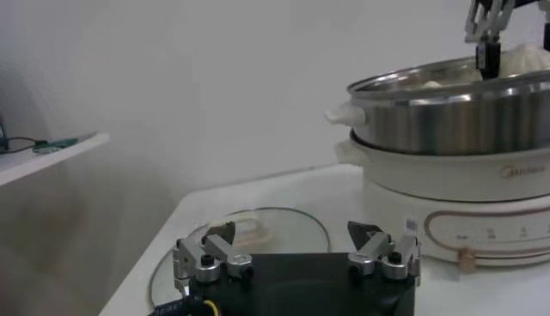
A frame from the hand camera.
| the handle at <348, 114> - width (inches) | 2.0 |
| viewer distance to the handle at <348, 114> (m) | 0.374 |
